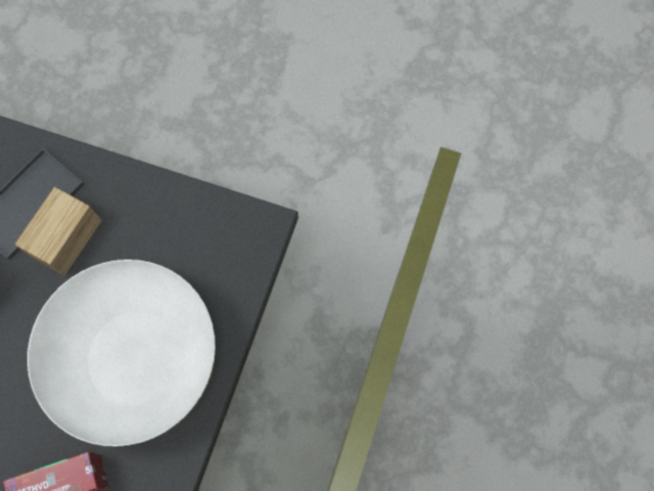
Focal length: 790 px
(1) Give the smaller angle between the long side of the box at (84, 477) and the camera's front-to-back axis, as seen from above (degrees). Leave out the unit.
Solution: 71
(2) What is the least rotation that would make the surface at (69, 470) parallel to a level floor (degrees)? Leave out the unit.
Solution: 0
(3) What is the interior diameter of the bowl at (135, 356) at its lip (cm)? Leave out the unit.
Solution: 20.4
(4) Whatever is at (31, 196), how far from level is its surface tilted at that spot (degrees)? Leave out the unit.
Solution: 0
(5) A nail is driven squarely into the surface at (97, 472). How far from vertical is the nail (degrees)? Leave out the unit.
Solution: 89
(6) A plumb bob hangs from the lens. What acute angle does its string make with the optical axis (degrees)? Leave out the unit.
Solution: 17
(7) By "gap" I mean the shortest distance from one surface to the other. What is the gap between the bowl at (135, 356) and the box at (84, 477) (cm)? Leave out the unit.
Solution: 1.3
